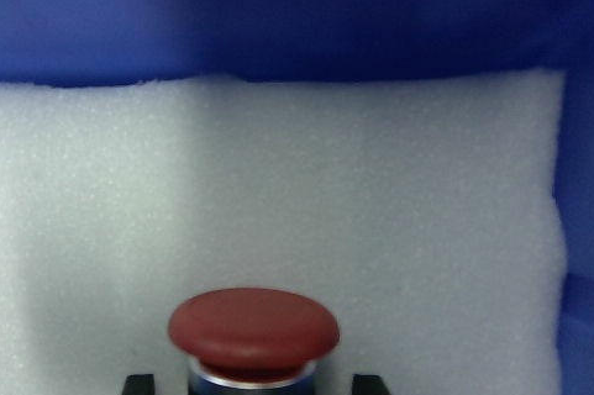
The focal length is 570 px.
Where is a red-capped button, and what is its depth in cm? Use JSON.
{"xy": [252, 335], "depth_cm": 13.3}
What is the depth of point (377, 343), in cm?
16.8
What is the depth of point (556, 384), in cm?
16.4
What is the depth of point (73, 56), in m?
0.156
